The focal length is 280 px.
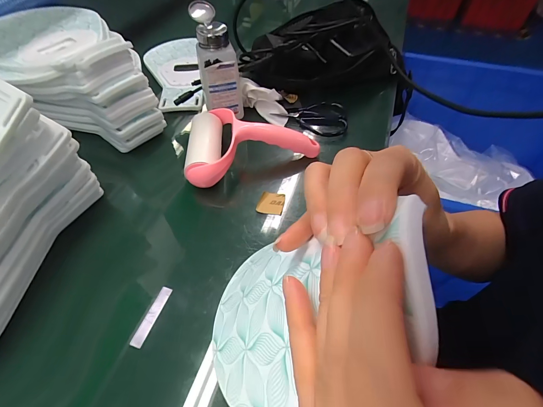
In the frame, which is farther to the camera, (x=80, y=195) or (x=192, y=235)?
(x=192, y=235)

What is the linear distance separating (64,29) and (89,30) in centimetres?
3.9

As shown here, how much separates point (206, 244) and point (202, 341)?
46.2 cm

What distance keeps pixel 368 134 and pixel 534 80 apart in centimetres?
55.8

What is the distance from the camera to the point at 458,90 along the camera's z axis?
710mm

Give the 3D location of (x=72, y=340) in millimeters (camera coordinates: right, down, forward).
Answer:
(-259, 179, 366)

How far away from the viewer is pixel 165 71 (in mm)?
533

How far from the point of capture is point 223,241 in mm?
1217

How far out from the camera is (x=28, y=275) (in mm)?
291

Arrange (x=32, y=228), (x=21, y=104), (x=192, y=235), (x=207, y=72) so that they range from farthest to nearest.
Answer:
(x=192, y=235) > (x=207, y=72) > (x=32, y=228) > (x=21, y=104)

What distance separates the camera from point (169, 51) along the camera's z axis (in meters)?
0.578

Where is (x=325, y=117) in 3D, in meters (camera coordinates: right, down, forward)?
(0.087, -0.138, 0.447)

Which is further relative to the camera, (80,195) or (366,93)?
(366,93)

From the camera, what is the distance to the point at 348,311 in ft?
0.268

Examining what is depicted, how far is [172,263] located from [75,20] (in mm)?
942

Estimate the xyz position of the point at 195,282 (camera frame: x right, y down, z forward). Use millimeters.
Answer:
(-338, 350, 1247)

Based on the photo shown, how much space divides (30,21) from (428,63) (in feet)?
2.596

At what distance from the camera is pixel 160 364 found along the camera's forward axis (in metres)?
1.201

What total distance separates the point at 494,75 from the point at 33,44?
93.1 cm

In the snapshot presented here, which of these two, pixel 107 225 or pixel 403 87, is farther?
pixel 403 87

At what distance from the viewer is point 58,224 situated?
0.308 metres

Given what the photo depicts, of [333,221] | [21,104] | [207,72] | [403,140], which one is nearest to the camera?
[333,221]

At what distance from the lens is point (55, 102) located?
0.390 metres
